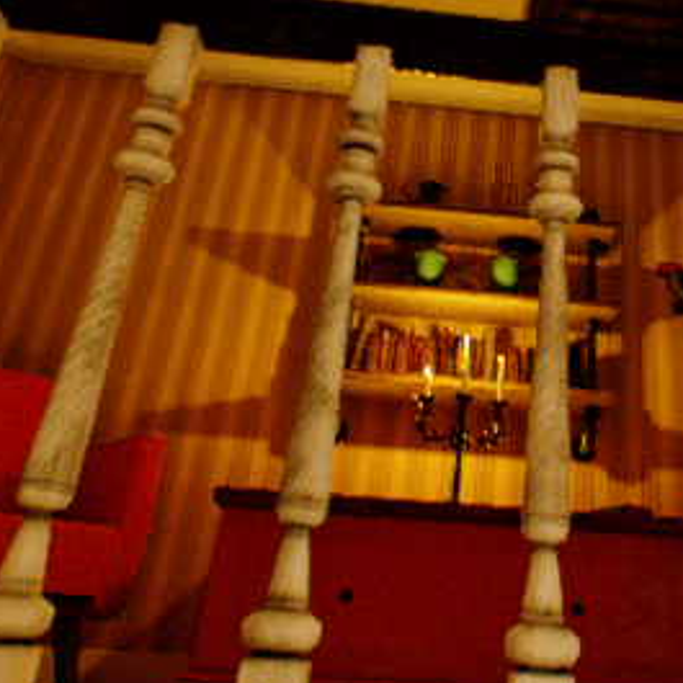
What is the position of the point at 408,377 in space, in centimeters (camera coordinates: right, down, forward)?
(32, 14, 375)

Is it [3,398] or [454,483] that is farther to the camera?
[3,398]

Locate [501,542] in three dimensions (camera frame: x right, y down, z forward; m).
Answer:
(0.54, 0.65, 2.81)

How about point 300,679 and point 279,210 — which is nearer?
point 300,679

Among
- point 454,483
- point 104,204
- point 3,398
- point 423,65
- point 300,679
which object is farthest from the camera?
point 104,204

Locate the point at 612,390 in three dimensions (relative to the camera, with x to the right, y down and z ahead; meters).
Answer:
(1.35, 0.24, 4.02)

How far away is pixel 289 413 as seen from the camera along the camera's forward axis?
4133 mm

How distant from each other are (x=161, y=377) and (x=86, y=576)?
137 cm

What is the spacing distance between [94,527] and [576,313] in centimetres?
218

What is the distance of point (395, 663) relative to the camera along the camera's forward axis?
2741 millimetres

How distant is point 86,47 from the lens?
4.81 meters

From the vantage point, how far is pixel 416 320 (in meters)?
4.22

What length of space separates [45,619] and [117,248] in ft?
1.66

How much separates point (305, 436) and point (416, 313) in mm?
2972

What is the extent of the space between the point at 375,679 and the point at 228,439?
5.34 feet

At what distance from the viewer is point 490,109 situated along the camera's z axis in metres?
4.53

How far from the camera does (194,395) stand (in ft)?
13.8

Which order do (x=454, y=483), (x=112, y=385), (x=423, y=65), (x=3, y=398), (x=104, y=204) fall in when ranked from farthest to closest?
1. (x=104, y=204)
2. (x=112, y=385)
3. (x=3, y=398)
4. (x=454, y=483)
5. (x=423, y=65)

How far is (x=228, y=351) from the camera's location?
4.25 meters

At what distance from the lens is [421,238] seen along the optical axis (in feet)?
14.2

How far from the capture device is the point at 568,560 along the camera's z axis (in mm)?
2772

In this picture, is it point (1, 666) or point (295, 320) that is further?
point (295, 320)

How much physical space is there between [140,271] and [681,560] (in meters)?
2.91
